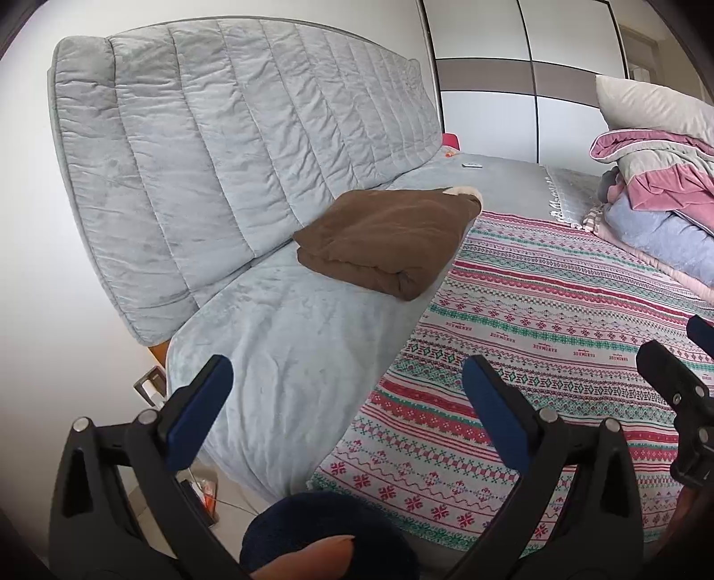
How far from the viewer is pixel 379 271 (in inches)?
17.64

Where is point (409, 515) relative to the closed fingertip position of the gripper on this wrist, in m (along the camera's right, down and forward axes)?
(0.059, 0.184, 0.057)

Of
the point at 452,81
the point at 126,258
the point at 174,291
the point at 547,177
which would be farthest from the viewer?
the point at 452,81

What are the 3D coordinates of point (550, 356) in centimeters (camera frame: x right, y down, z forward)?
(28.6, 10.2, 30.2)

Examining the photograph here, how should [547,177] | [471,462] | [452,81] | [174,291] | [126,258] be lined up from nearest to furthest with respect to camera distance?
[471,462] < [126,258] < [174,291] < [547,177] < [452,81]

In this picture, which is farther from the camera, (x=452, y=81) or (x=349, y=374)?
(x=452, y=81)

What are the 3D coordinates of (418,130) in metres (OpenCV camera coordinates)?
(0.356, -0.783, 1.207)

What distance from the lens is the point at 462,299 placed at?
0.434 metres

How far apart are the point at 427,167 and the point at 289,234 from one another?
3.017 ft

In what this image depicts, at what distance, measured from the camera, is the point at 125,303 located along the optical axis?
1.079 ft

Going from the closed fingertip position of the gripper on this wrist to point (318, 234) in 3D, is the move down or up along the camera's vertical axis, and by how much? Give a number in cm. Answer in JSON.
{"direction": "up", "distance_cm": 13.4}

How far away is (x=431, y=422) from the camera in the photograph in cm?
27.2

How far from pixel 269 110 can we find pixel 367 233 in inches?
14.08

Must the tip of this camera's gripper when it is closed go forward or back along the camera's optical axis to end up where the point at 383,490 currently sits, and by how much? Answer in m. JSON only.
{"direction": "forward", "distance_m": 0.085}

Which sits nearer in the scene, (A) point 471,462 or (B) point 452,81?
(A) point 471,462

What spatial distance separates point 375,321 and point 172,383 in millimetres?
345

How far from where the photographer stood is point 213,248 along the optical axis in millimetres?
450

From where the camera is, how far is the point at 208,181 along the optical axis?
424 millimetres

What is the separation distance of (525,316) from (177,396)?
456 mm

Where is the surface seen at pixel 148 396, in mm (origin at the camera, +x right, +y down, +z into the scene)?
(-499, 279, 513)

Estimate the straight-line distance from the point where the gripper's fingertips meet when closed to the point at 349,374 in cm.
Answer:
23.0

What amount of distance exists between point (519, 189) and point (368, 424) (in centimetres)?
102.7

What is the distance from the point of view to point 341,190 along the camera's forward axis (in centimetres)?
73.9

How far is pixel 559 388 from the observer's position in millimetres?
259

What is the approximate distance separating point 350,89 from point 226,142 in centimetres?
52.9

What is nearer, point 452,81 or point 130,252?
point 130,252

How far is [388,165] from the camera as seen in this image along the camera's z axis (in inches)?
38.14
